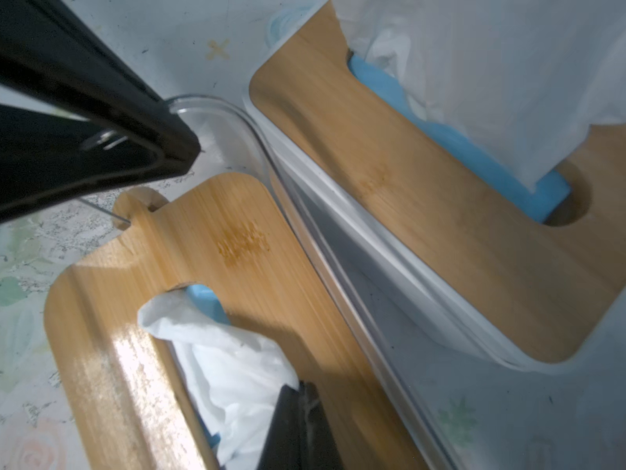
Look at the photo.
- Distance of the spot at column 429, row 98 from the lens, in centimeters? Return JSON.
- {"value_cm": 10.8}
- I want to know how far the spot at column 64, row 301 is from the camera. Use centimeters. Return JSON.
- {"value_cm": 11.1}
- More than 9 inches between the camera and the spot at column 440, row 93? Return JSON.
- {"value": false}
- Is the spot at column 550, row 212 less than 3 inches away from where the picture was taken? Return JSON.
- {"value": false}
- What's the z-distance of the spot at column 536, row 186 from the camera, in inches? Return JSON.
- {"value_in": 4.7}
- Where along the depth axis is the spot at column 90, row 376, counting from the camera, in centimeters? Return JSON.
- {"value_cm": 10.3}
